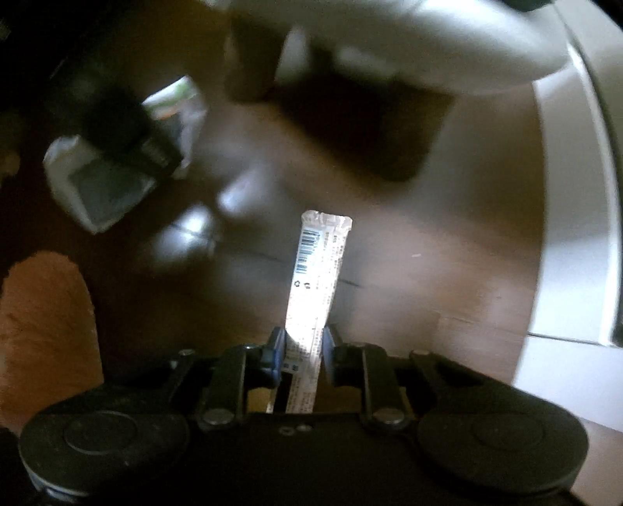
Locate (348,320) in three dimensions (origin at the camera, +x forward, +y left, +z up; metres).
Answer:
(0.242, -0.034, -0.044)

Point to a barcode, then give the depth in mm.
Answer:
(307, 250), 159 mm

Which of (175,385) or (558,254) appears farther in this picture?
(558,254)

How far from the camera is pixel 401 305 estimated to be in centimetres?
24.4

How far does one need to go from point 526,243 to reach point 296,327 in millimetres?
268

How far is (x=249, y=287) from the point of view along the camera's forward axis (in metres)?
0.24

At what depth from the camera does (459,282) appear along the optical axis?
24.7 centimetres

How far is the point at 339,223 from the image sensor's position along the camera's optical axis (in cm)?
16.2

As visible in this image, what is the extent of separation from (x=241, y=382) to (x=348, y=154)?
22.4cm

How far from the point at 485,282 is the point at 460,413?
0.24m

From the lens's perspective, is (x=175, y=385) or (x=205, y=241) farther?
(x=205, y=241)

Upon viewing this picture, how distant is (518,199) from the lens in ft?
0.82

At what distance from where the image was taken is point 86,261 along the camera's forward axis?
22.5cm

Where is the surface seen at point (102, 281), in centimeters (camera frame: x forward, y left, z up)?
(22.6, 19.6, -1.3)

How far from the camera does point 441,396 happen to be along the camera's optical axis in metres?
0.06

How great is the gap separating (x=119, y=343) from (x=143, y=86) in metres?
0.26

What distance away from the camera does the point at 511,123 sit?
0.25 m
